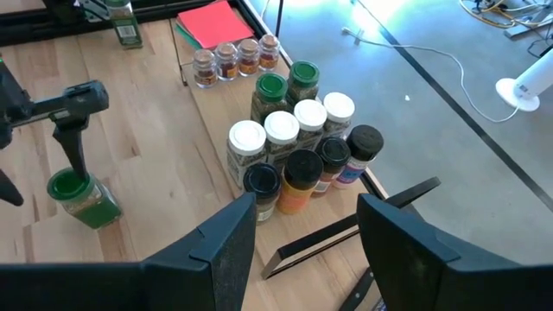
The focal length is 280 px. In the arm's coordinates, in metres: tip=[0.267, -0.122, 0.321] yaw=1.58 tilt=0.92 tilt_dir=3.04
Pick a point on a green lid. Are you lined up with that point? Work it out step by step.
Green lid: at (271, 86)
Going straight down, the gripper lands at: (254, 294)
Gap right in the picture ≈ 0.001 m
Gap up in the picture ≈ 0.243 m
Picture right, in the arm's axes = (cos(yaw), sin(yaw)) = (cos(1.58), sin(1.58)) = (-0.009, 1.000)
Picture up, in the arm's axes = (-sin(yaw), cos(yaw)) = (-1.000, -0.009)
Move = gap right × picture right + gap up × picture up = 0.001 × (-0.009, 1.000) + 0.243 × (-1.000, -0.009) = (-0.243, -0.001) m
Goal = tip + move = (0.267, -0.122) + (-0.243, -0.001) = (0.024, -0.123) m
Length of the move = √((-0.243)² + (-0.001)²) = 0.243 m
Lined up (within 0.02 m)? 0.243 ≥ 0.02, so no
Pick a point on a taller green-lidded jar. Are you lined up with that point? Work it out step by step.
Taller green-lidded jar: at (85, 199)
Going straight down, the gripper lands at: (254, 294)
Gap right in the picture ≈ -0.214 m
Gap up in the picture ≈ 0.089 m
Picture right, in the arm's axes = (cos(yaw), sin(yaw)) = (cos(1.58), sin(1.58)) = (-0.009, 1.000)
Picture up, in the arm's axes = (-sin(yaw), cos(yaw)) = (-1.000, -0.009)
Move = gap right × picture right + gap up × picture up = -0.214 × (-0.009, 1.000) + 0.089 × (-1.000, -0.009) = (-0.087, -0.215) m
Goal = tip + move = (0.267, -0.122) + (-0.087, -0.215) = (0.180, -0.337) m
Length of the move = √((-0.087)² + (-0.215)²) = 0.232 m
Lined up (within 0.02 m)? 0.232 ≥ 0.02, so no
